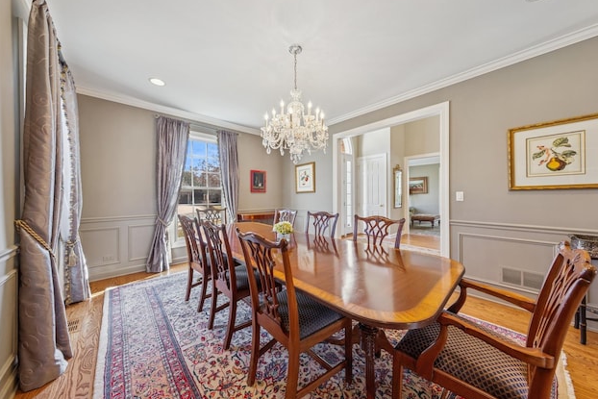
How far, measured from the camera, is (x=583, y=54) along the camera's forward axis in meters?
2.03

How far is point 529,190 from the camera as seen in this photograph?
2.31m

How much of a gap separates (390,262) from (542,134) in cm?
215

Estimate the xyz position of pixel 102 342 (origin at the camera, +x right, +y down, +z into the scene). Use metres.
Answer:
(-1.62, 1.18, 1.83)

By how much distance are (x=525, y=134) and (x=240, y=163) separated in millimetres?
4203

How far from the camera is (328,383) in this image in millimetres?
1430

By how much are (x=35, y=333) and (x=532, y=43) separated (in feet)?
15.2

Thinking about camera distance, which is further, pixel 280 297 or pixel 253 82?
pixel 253 82

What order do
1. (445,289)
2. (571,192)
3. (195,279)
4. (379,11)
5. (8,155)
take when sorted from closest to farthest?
(445,289), (8,155), (379,11), (571,192), (195,279)

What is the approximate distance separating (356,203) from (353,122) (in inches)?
104

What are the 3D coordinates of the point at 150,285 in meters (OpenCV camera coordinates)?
(-1.96, 1.13, 2.95)

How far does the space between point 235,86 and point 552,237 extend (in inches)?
152

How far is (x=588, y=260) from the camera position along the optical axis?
840 millimetres

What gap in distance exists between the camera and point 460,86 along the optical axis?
271cm

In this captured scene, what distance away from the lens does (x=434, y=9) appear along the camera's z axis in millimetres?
1755

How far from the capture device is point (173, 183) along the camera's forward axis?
12.0ft

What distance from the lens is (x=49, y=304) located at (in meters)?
1.48

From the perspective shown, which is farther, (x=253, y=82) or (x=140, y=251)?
(x=140, y=251)

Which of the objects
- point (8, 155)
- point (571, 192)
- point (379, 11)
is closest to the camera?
point (8, 155)

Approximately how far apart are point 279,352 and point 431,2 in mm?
2882

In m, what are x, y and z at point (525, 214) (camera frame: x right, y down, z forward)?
(2.35, 0.16, 2.34)

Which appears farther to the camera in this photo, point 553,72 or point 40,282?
point 553,72

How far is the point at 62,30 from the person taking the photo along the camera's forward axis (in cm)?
197
